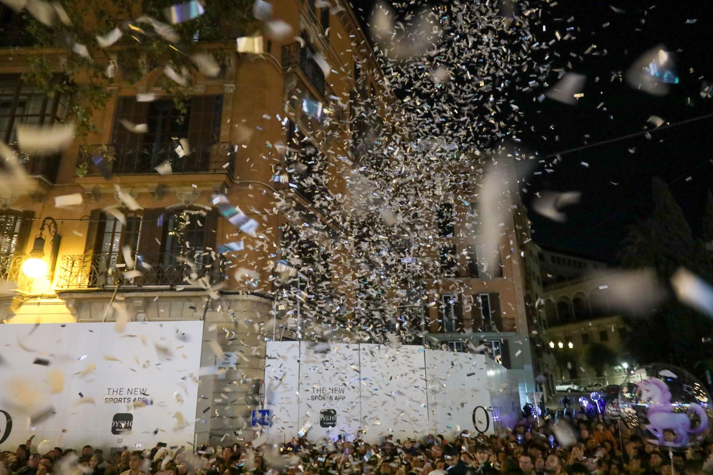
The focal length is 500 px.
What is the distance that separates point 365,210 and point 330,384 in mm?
9357

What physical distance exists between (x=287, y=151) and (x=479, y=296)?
15.4 m

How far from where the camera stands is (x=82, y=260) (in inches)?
494

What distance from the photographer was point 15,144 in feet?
42.5

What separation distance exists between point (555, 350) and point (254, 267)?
53737mm

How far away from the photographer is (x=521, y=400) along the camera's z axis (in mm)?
25467

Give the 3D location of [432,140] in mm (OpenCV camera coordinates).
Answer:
(1833, -2356, 12210)

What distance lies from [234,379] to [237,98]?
290 inches

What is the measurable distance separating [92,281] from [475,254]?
19.1m

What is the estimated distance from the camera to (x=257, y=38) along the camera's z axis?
12677 millimetres

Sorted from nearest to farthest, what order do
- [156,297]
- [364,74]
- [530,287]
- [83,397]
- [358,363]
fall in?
[83,397]
[358,363]
[156,297]
[364,74]
[530,287]

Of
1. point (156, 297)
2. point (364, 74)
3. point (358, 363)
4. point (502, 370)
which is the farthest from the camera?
point (364, 74)

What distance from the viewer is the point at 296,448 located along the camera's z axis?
26.5 feet

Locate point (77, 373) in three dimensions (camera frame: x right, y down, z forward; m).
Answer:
(-3.92, 1.90, 7.01)

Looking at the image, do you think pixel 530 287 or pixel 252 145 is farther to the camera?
pixel 530 287

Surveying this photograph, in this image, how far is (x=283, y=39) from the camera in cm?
1485

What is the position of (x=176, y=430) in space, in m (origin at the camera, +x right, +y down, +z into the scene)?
(-2.46, 2.64, 6.85)

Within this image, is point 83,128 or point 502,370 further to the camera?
point 502,370

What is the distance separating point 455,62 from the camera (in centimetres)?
857

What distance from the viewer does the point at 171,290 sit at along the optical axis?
39.3 feet

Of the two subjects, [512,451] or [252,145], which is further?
[252,145]

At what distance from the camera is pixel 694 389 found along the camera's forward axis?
6.24 metres

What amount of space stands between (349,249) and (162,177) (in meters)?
6.64
